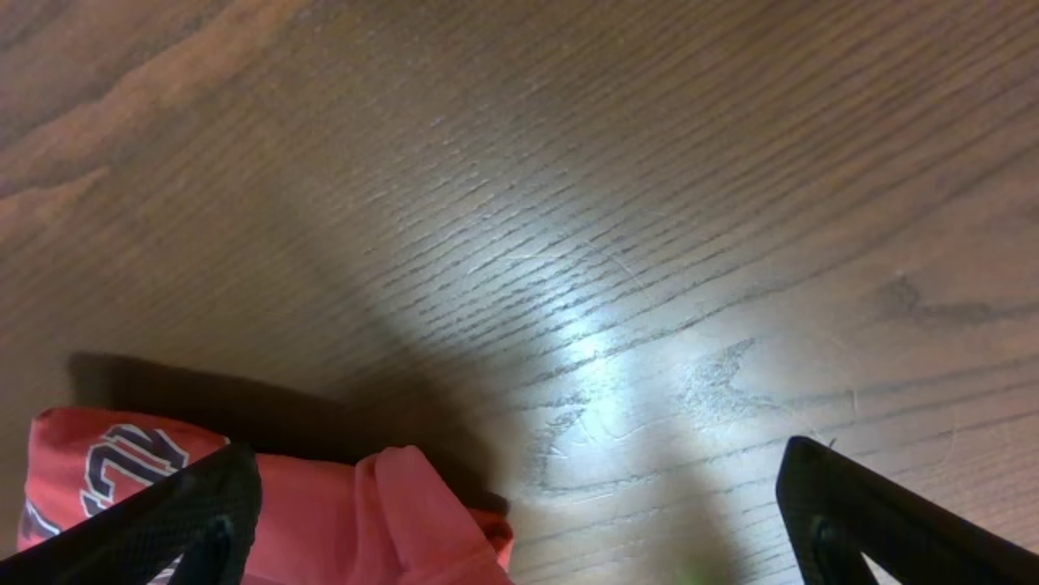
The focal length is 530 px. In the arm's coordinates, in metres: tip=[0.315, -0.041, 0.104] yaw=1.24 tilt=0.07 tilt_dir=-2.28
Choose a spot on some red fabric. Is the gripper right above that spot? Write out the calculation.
Red fabric: pixel (366, 525)
Where the gripper would land: (536, 261)
Gap right in the picture ≈ -0.066 m
Gap up in the picture ≈ -0.106 m
Picture right, in the arm's axes = (cos(yaw), sin(yaw)) = (cos(1.24), sin(1.24)) = (0.325, 0.946)
Picture up, in the arm's axes = (-sin(yaw), cos(yaw)) = (-0.946, 0.325)
Move = gap right · picture right + gap up · picture up = -0.066 · (0.325, 0.946) + (-0.106) · (-0.946, 0.325) = (0.079, -0.097) m
Goal = tip + move = (0.315, -0.041) + (0.079, -0.097) = (0.394, -0.138) m
Distance to move = √(0.079² + (-0.097)²) = 0.125 m
Lined up (within 0.02 m)? 0.125 ≥ 0.02, so no
